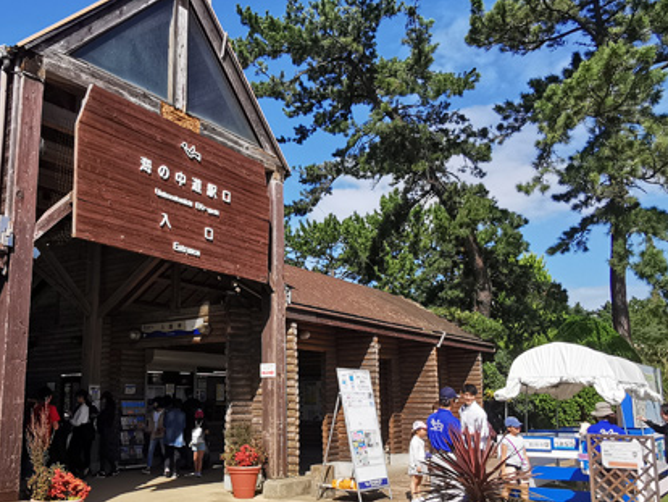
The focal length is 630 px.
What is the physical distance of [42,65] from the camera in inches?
324

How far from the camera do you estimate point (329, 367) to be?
56.2 feet

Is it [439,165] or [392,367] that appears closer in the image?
[392,367]

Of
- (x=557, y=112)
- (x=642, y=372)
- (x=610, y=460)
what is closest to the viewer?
(x=610, y=460)

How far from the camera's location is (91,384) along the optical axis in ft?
44.6

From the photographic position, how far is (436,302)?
1058 inches

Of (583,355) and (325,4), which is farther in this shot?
(325,4)

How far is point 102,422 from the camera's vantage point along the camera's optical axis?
13574 millimetres

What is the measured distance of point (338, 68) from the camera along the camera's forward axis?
25448 millimetres

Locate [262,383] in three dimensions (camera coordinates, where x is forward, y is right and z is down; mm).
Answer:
(12499, -1497, 2664)

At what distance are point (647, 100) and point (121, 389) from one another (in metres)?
19.1

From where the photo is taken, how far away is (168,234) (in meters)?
9.82

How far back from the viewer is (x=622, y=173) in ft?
70.3

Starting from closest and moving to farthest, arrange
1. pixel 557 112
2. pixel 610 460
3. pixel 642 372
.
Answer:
pixel 610 460 → pixel 642 372 → pixel 557 112

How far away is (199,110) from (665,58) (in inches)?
784

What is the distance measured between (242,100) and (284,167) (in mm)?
1644

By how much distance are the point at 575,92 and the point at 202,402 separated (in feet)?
49.4

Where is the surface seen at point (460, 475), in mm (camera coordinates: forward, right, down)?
(6072, 1142, 2111)

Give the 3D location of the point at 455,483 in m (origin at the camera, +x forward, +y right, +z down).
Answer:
(6.39, 1.16, 2.31)

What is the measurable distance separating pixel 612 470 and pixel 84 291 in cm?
1104

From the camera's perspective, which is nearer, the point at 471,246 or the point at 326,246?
the point at 471,246

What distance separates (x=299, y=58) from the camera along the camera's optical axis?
24.9 meters

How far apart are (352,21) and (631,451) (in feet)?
63.9
